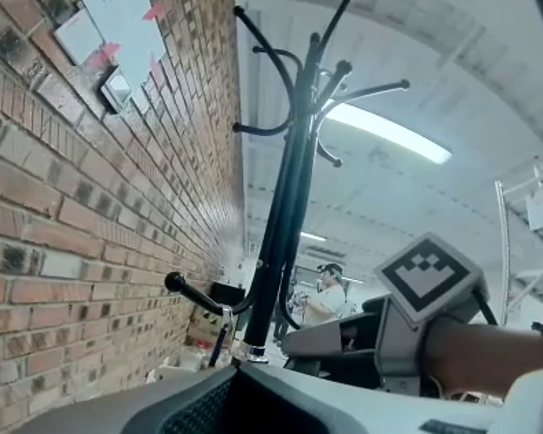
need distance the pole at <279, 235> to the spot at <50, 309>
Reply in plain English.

The estimated distance from the spot at <50, 309> to the pole at <279, 235> is 50.1 cm.

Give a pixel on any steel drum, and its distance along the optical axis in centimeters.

I can't tell, because I don't see any steel drum.

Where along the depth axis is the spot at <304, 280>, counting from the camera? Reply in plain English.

From the look of it, the spot at <304, 280> is 432.0 cm from the camera.

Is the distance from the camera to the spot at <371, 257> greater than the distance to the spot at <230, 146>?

Yes

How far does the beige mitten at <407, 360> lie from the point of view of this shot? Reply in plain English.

I can't answer that: there isn't a beige mitten in the photo.

